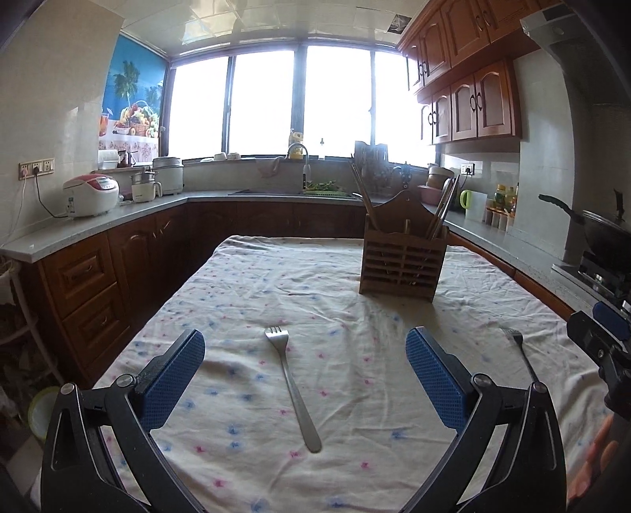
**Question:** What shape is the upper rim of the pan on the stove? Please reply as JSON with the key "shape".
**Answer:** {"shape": "round"}

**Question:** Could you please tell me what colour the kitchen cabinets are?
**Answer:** The kitchen cabinets are reddish brown.

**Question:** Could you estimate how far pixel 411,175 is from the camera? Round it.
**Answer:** 162 centimeters

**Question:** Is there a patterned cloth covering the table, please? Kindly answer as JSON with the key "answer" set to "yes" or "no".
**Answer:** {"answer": "yes"}

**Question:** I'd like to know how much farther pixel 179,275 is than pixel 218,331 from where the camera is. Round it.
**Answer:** 110 centimeters

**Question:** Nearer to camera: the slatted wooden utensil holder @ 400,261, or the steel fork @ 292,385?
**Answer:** the steel fork

